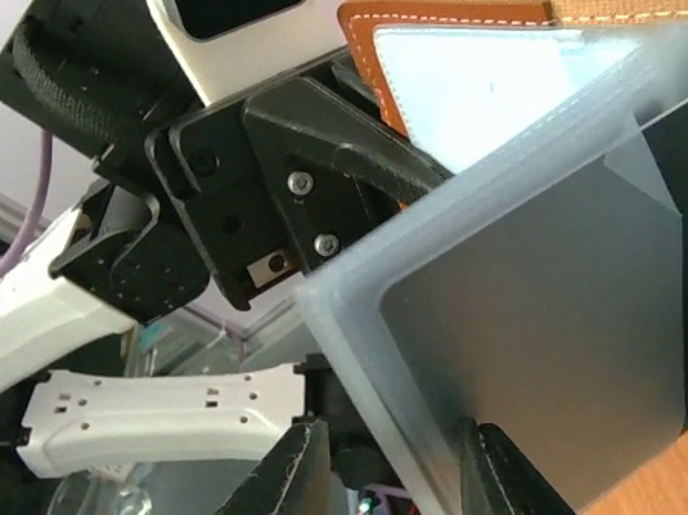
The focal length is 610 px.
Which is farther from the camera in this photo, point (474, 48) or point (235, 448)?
point (235, 448)

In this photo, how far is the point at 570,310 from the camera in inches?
4.20

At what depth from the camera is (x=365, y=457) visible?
44.5 cm

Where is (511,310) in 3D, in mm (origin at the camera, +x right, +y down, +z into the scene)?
(28, 9, 101)

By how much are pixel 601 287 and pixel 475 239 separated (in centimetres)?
3.3

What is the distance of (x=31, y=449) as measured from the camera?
425 millimetres

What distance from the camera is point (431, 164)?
0.137 m

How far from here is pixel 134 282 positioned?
301mm

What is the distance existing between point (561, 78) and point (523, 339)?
0.150 ft

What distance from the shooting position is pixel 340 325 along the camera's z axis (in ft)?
0.294

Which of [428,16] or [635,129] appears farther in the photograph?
[428,16]

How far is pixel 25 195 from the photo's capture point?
0.678m

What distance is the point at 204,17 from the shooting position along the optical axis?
0.164 meters

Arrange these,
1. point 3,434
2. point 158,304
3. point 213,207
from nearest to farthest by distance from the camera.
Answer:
point 213,207 → point 158,304 → point 3,434

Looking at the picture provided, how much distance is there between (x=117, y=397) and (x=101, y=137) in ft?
0.834

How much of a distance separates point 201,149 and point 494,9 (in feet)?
0.322

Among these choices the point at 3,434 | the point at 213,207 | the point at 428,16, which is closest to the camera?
the point at 428,16

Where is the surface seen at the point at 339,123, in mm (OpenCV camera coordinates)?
(-1, -34, 153)

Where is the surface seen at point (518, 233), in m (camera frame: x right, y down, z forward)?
(0.027, -0.004, 0.093)

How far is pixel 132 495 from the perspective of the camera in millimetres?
810

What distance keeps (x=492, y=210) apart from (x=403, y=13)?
0.169 ft
